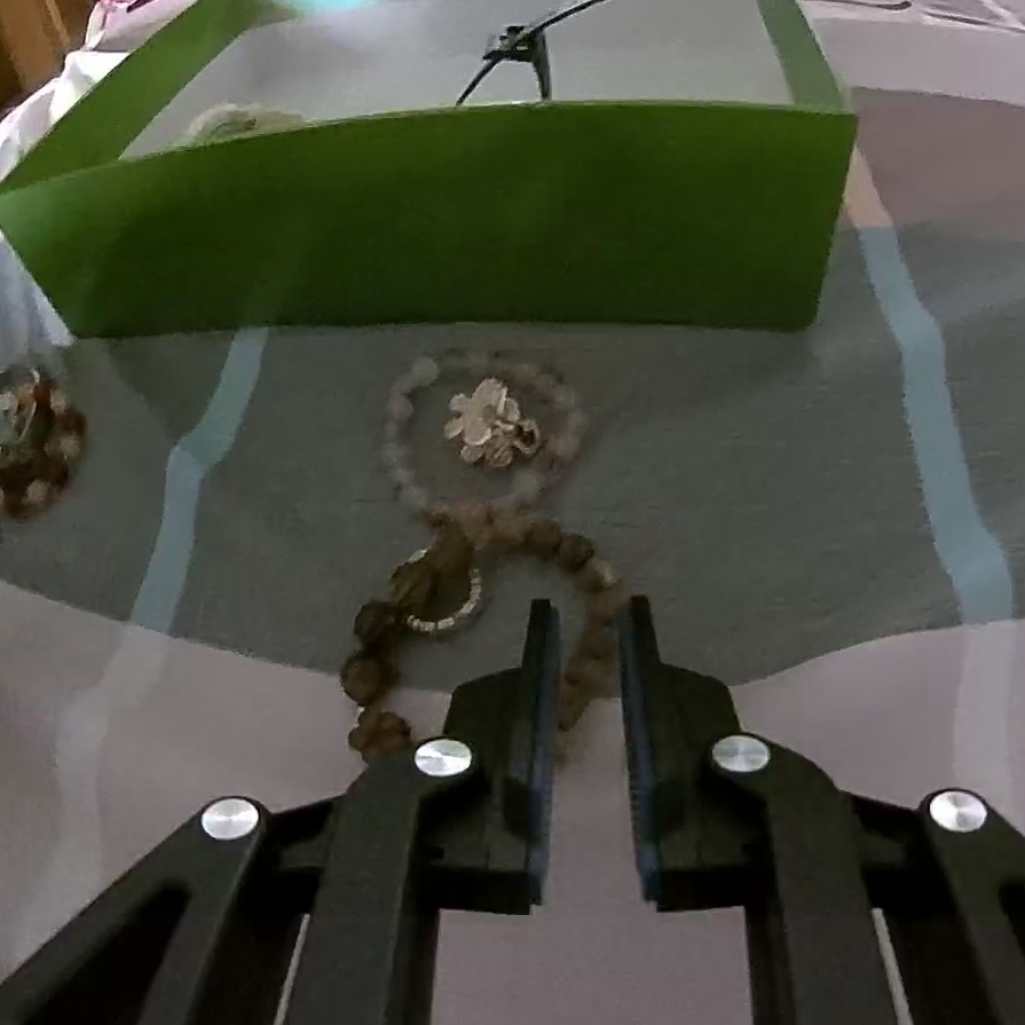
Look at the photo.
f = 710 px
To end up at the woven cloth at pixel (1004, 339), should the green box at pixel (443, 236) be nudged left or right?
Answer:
right
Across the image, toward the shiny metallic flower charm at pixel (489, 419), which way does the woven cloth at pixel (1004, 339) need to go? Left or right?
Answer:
left
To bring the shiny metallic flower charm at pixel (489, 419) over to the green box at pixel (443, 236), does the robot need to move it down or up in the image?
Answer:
up
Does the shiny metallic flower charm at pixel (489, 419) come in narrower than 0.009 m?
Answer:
No.
